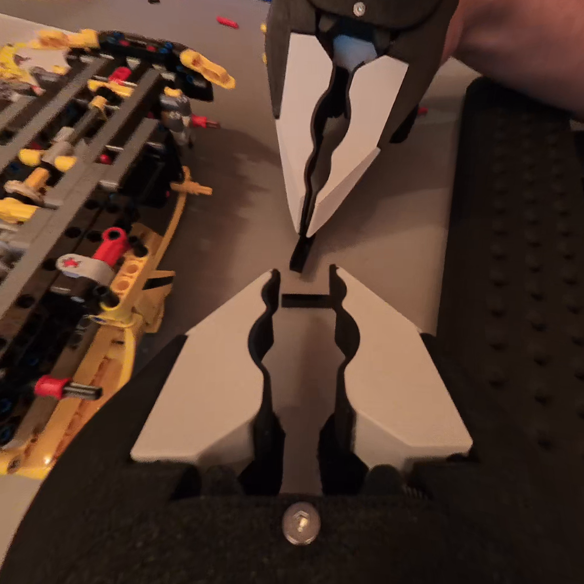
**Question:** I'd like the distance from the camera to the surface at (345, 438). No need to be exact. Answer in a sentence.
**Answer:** The depth at the surface at (345, 438) is 7 centimetres.

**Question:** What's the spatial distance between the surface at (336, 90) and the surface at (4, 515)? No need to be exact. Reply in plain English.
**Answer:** Straight-line distance, the surface at (336, 90) to the surface at (4, 515): 27 centimetres.

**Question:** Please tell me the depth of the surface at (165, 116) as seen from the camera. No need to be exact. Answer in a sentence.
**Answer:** The distance from the camera to the surface at (165, 116) comes out to 19 centimetres.

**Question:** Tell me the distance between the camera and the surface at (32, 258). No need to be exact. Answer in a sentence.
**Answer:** From the lens, the surface at (32, 258) is about 13 centimetres away.

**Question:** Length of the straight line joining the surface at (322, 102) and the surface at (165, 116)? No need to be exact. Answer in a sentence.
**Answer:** The 3D distance between the surface at (322, 102) and the surface at (165, 116) comes to 9 centimetres.

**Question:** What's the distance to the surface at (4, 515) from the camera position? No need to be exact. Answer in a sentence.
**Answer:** The range from the camera to the surface at (4, 515) is 14 centimetres.

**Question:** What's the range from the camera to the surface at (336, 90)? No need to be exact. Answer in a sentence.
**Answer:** The z-distance from the camera to the surface at (336, 90) is 20 centimetres.

